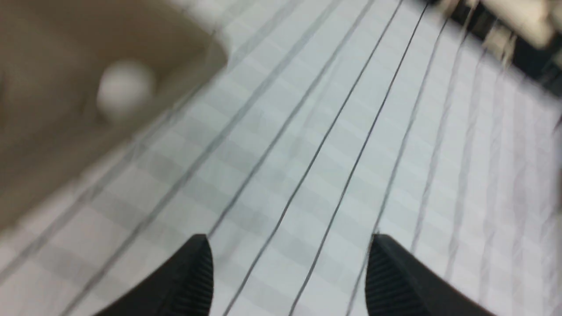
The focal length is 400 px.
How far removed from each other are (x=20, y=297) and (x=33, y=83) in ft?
0.555

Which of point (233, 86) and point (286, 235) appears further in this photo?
point (233, 86)

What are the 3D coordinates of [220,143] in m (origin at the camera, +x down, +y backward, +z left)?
(-0.018, -0.360, 0.057)

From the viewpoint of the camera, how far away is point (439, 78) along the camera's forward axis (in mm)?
638

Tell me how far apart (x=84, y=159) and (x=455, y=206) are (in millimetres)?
402

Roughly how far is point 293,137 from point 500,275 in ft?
0.899

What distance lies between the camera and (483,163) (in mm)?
553

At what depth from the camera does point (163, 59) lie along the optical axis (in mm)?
293

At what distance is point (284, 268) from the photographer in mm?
316

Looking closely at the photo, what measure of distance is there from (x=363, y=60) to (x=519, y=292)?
1.140ft

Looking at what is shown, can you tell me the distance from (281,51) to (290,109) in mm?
97

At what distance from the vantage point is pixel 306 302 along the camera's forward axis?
309mm

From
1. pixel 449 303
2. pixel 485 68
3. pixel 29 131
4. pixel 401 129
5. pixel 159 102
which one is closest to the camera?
pixel 449 303

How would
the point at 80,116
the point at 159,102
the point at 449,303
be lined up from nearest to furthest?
the point at 449,303
the point at 159,102
the point at 80,116

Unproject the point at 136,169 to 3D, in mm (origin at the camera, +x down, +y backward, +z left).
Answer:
(5, -307, 113)

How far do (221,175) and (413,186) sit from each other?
231 mm

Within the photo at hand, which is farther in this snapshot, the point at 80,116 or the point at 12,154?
the point at 80,116

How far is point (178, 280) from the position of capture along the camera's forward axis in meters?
0.086

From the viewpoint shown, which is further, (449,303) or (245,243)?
(245,243)

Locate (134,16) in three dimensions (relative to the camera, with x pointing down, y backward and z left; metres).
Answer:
(-0.106, -0.287, 0.107)

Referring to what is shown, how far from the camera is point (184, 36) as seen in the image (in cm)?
29.1

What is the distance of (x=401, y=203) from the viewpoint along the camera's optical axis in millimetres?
426

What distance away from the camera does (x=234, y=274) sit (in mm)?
294
